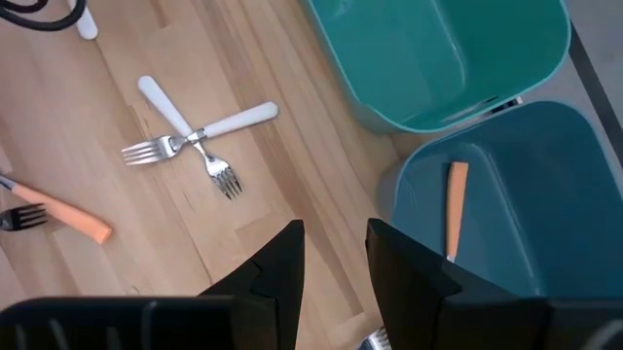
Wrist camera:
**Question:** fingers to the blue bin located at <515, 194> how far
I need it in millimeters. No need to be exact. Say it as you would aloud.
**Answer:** Three hundred forty-seven millimetres.

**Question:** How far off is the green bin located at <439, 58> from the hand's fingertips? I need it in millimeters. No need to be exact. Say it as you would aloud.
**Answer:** Three hundred forty-three millimetres.

